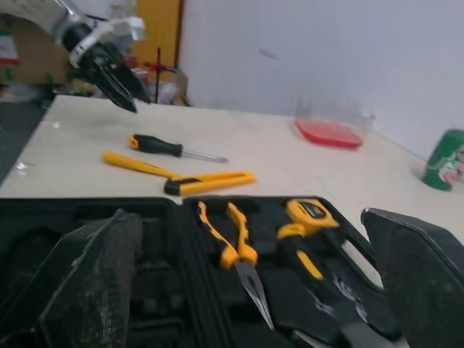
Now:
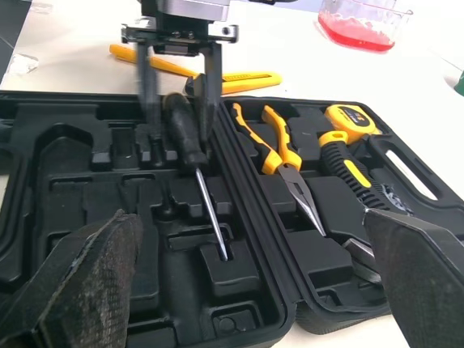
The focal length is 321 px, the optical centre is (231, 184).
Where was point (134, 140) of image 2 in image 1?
hidden
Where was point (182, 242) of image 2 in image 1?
[133, 337]
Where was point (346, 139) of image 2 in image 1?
[303, 232]
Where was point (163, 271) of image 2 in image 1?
out of view
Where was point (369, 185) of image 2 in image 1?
[320, 276]
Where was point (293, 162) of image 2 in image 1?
[248, 256]
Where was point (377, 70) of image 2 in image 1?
[346, 164]
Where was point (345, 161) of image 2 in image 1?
[299, 253]
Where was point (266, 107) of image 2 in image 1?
[229, 204]
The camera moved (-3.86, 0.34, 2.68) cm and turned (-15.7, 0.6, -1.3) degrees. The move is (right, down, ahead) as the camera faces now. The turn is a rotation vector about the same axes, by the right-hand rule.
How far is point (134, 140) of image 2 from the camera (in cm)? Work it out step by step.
Match in image 1: hidden, so can't triangulate
Depth ≈ 25.7 cm
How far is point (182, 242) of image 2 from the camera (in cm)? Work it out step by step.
Match in image 1: (133, 337)
Lens distortion: small
Corrected for the turn = (133, 337) rotated by (15.7, -0.6, 1.3) degrees = (135, 238)
Shift in x = 135 − 182 = -47 px
Pixels from centre = 135 − 231 = -96 px
Depth = (focal length × move right − pixels from centre × move ahead) / shift = (321 × (-3.86) − (-96) × 2.68) / (-47) = (-1239.06 − (-257.28)) / (-47) = -981.78 / (-47) = 20.9 cm
